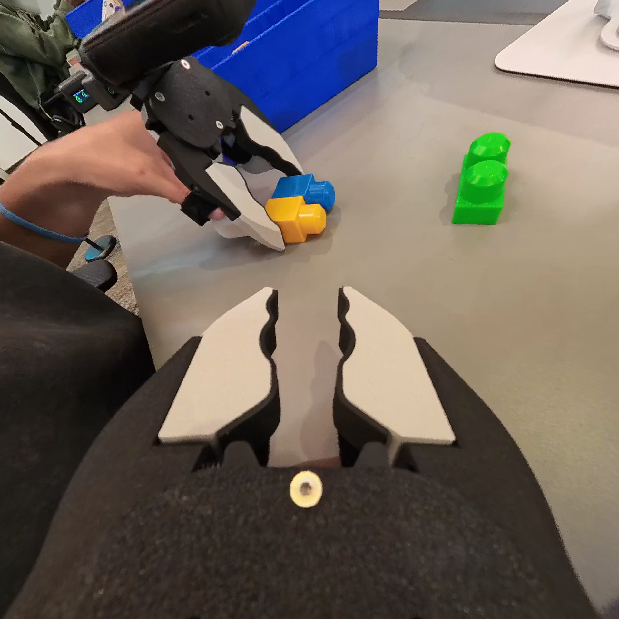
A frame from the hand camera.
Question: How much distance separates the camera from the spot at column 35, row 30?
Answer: 124.8 centimeters

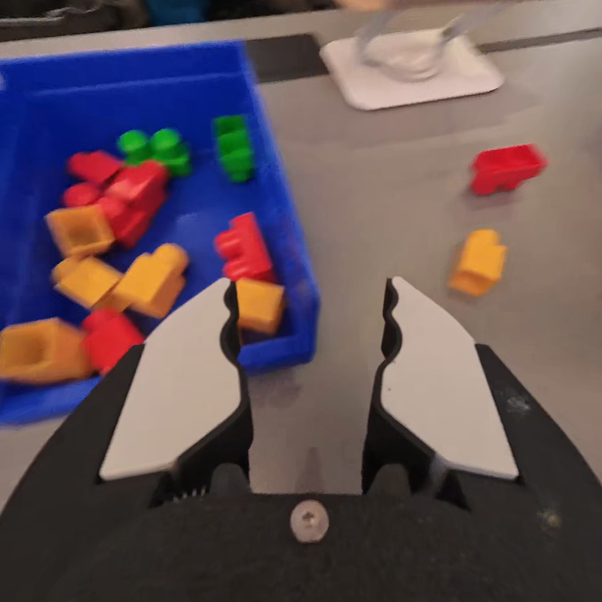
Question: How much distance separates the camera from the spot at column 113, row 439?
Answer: 6.6 centimeters

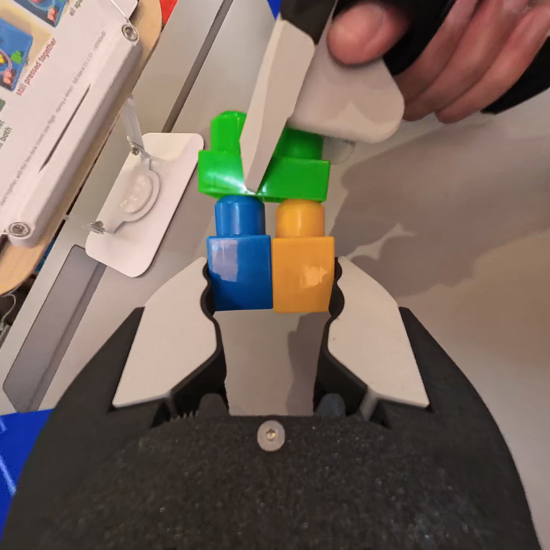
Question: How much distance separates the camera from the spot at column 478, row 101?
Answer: 11.2 centimeters

